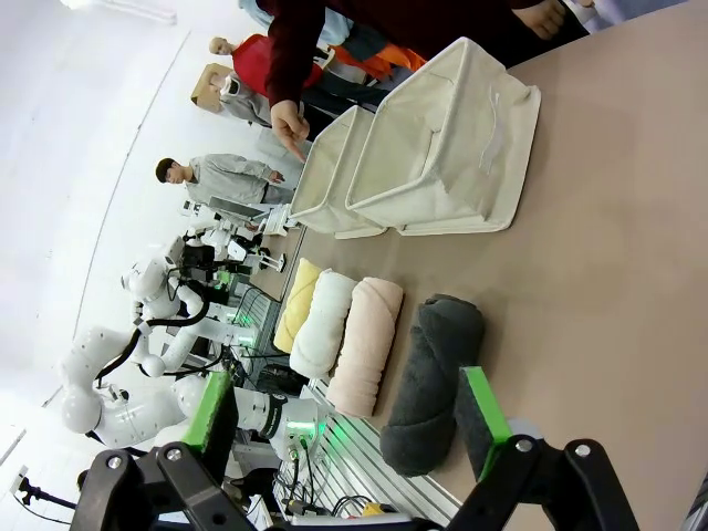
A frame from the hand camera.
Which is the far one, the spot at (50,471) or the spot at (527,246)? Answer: My answer is the spot at (50,471).
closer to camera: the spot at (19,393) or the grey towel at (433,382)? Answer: Pretty sure it's the grey towel at (433,382).
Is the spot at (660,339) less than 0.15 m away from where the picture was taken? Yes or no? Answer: No
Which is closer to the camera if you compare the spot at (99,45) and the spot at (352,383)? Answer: I'd say the spot at (352,383).
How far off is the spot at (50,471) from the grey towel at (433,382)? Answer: Roughly 3.79 m in a straight line.
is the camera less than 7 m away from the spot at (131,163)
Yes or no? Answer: Yes
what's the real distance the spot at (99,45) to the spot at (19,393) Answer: 4.28 m
